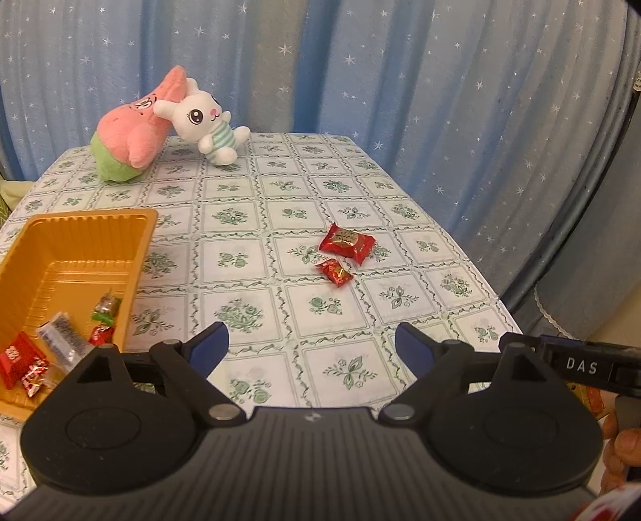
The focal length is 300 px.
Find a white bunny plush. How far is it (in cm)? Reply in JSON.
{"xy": [204, 124], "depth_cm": 48.8}
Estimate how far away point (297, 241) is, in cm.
42.0
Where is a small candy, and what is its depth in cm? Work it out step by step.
Position in the image: (335, 271)
Edges: (324, 261), (346, 283)
Size in the image = √((346 − 324)² + (283 − 261)²) = 31 px
Actual size ≈ 3.9 cm
Distance from the camera = focal length × actual size ÷ size in the image = 300 × 3.9 ÷ 31 = 37.7 cm
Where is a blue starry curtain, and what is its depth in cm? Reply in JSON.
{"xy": [401, 80], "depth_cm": 74.5}
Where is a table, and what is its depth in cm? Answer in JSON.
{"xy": [281, 200], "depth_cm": 48.5}
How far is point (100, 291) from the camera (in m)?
0.299
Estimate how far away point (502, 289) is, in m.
1.193
